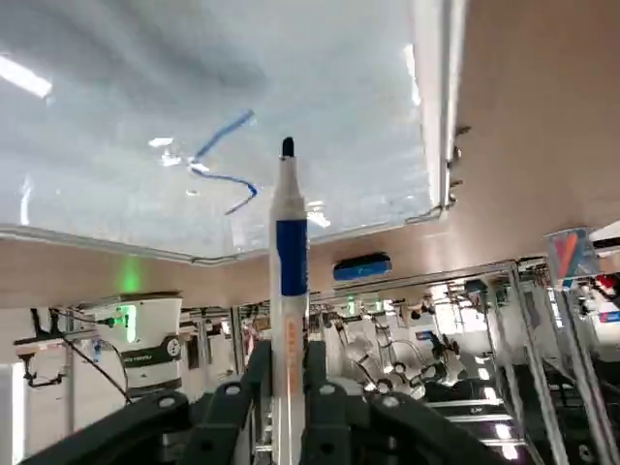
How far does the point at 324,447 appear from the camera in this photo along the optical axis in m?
0.078

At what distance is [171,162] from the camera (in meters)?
0.192

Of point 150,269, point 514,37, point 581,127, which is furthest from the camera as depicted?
point 150,269

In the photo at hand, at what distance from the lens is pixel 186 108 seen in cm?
14.7

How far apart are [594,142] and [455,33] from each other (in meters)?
0.220

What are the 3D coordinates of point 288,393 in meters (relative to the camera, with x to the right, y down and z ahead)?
(-0.008, 0.056, 0.134)

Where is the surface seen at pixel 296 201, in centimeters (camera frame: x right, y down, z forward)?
(-0.5, -1.3, 13.5)

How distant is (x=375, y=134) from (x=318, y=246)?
32.9 cm

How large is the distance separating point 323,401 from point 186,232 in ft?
0.857

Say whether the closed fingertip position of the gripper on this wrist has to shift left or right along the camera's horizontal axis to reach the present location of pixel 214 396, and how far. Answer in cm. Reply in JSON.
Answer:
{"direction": "left", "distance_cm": 1.9}

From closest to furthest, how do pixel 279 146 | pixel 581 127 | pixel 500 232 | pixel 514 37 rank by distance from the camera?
pixel 514 37
pixel 279 146
pixel 581 127
pixel 500 232

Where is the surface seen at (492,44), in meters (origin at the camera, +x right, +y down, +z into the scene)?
(0.071, -0.076, 0.145)

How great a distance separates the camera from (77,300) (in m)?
0.763

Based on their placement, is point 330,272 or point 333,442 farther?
point 330,272

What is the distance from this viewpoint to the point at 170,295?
0.870 m

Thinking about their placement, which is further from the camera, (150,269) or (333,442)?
(150,269)

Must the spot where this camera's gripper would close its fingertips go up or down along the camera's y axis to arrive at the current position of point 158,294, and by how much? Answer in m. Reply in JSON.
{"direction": "down", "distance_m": 0.075}

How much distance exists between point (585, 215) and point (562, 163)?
355 millimetres

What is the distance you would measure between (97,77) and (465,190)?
31.4 centimetres

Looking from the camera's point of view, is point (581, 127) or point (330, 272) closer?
point (581, 127)

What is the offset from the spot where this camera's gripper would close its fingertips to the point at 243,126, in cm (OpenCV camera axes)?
(-2.2, -10.0, 1.2)

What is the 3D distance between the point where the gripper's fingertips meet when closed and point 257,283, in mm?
726

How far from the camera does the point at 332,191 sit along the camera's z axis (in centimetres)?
28.0

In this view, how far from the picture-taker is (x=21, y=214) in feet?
0.764

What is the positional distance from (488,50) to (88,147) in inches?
6.82

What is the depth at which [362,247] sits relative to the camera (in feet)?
1.913

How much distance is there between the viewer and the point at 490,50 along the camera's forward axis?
0.149 metres
